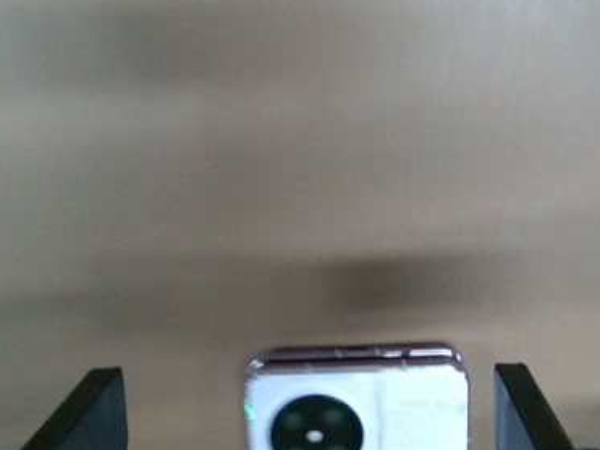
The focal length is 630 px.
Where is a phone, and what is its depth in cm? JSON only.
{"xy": [356, 441], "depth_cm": 21.2}
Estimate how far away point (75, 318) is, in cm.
21.6
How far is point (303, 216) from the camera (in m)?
0.21
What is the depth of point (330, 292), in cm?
21.6
